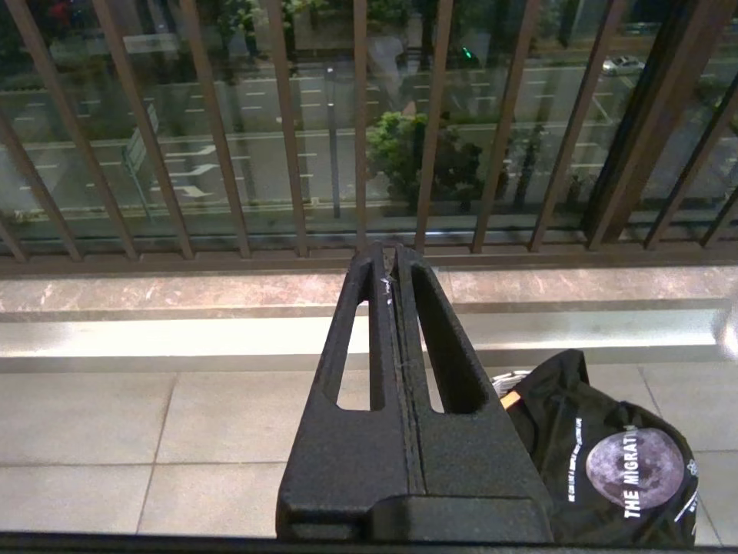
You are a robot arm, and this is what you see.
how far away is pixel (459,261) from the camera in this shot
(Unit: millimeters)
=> 1100 millimeters or so.
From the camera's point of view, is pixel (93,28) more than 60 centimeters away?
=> yes
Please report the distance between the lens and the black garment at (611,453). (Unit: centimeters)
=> Depth: 78.9 centimeters.
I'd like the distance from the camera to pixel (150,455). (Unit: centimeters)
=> It's roughly 110.9 centimeters from the lens.
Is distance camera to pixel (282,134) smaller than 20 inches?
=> no
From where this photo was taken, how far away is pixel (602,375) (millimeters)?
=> 1269 millimeters or so.
